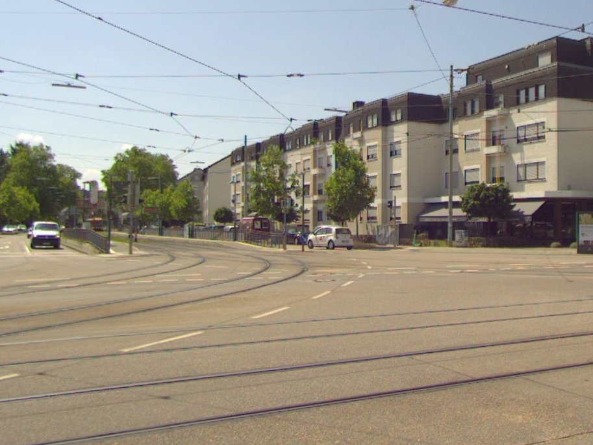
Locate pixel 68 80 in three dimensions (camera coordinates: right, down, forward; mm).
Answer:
(-11727, -7117, 34655)

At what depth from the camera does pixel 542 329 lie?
28.8 feet

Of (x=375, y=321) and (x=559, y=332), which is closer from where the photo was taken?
(x=559, y=332)

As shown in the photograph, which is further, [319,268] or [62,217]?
[62,217]

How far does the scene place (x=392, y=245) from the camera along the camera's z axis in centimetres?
4201

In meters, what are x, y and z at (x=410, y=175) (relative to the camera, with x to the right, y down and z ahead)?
(9.98, -3.88, 54.63)

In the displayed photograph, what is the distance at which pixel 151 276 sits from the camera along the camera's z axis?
18.5 meters

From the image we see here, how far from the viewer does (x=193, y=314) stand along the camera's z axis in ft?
35.7

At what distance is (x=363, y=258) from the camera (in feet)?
85.9

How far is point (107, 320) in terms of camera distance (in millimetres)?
10321

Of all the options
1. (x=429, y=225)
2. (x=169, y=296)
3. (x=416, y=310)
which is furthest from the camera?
(x=429, y=225)

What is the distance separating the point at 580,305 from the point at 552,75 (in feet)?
118

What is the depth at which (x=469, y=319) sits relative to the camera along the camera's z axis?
31.2 ft

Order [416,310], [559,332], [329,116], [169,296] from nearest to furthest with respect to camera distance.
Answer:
[559,332] < [416,310] < [169,296] < [329,116]

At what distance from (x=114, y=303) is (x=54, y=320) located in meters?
1.96

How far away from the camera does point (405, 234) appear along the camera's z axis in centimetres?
4708

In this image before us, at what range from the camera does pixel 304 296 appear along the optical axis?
1292 cm

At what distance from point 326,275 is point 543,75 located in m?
32.7

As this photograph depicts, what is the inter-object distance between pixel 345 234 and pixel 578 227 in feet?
46.7

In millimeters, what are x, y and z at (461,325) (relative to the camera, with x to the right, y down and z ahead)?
(2423, 1455, 9207)

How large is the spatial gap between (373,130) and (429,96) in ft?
19.7

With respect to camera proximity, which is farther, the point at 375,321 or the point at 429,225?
the point at 429,225

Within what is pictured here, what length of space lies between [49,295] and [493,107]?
40347 mm
